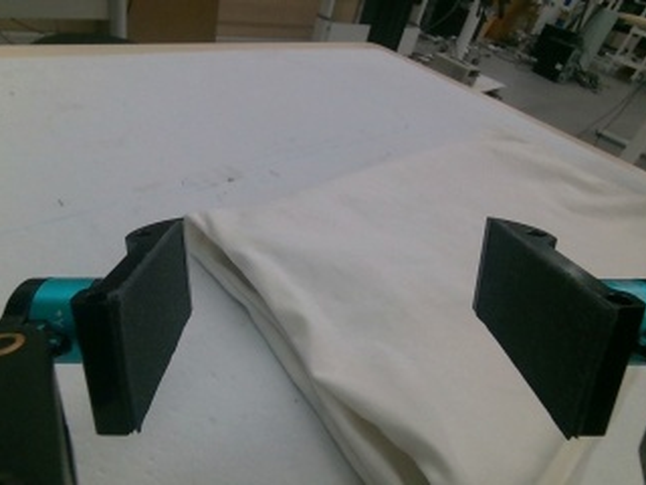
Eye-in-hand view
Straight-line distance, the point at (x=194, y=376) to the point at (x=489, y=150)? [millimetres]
Around 364 mm, point to point.
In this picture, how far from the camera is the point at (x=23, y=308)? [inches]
Looks like 2.9 in.
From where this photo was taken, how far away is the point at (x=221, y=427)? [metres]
The depth is 0.147 m.
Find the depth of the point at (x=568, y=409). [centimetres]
Approximately 7.8 cm.
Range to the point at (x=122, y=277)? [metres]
Close to 0.073 m.
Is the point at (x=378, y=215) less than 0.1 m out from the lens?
No.
